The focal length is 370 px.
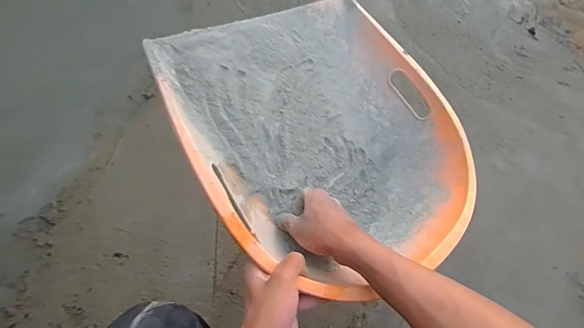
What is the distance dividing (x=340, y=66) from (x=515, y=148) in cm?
66.5

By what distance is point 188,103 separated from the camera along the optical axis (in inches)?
17.93

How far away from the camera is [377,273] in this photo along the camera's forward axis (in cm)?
35.1

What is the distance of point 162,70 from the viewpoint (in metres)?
0.427

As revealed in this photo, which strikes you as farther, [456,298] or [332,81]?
[332,81]

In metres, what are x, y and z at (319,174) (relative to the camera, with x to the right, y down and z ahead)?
(0.044, 0.017, 0.570)

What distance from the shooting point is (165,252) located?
0.870 meters

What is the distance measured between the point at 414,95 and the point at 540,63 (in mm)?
825

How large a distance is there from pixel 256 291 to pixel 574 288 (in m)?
0.845

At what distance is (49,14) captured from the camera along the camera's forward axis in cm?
117.0

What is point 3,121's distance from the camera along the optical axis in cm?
109.0

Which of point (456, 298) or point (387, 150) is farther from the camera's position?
point (387, 150)

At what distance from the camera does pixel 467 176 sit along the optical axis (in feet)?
1.734

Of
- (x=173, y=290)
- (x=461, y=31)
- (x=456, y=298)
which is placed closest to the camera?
(x=456, y=298)

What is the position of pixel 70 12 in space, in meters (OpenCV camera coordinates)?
(-0.674, -0.466, 1.198)

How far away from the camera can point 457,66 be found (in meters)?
1.127

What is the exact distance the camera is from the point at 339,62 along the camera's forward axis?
61.5cm

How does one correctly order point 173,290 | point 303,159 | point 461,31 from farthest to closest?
point 461,31 > point 173,290 > point 303,159

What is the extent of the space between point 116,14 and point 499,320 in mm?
1376

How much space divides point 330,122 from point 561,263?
0.701 metres

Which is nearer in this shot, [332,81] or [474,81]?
[332,81]

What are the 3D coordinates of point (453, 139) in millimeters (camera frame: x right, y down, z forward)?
(255, -39, 563)

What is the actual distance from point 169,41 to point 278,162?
0.206 metres
